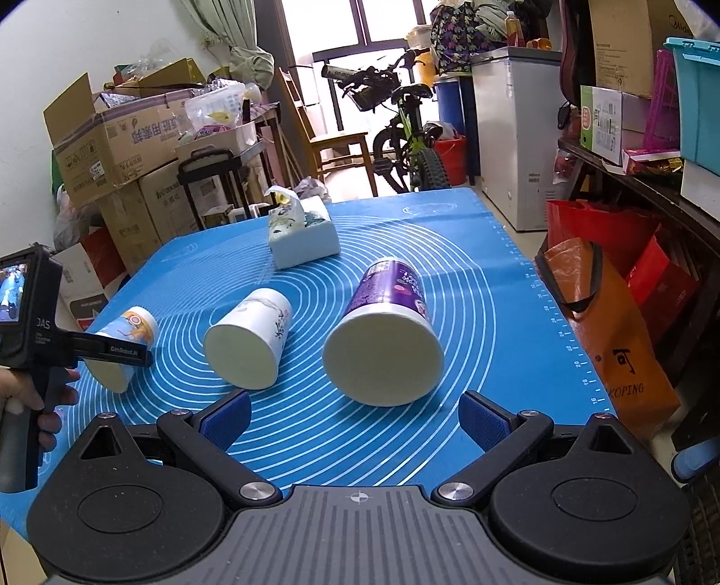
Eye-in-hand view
Question: Estimate the camera's range to point <545, 288>. Give it in cm. No need to be exact.
Answer: 31 centimeters

Question: What depth does the camera see point <560, 210> at, in cm? No need to be exact.
Answer: 84 centimeters

Question: Find out if point <356, 204> is farther than 20 centimeters from the camera
(yes/no)
Answer: yes

Question: Less than 39 centimeters between the lens and point <424, 201>? (yes/no)
Answer: no

